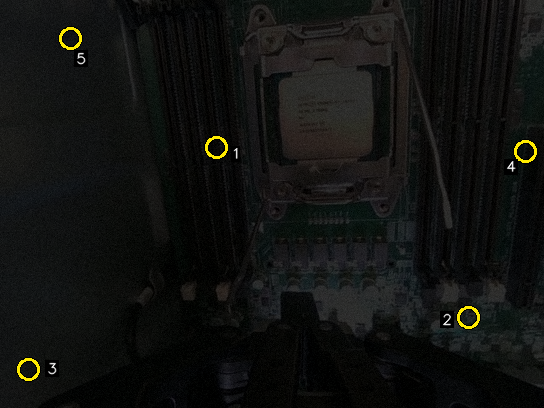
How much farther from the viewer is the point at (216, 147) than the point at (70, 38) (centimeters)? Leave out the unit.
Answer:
4.6
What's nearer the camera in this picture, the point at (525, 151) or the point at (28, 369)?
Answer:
point at (28, 369)
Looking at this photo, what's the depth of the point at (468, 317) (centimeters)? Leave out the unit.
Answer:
18.2
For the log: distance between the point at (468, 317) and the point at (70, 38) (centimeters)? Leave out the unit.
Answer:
22.9
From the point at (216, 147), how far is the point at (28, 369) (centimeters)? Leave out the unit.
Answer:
11.7
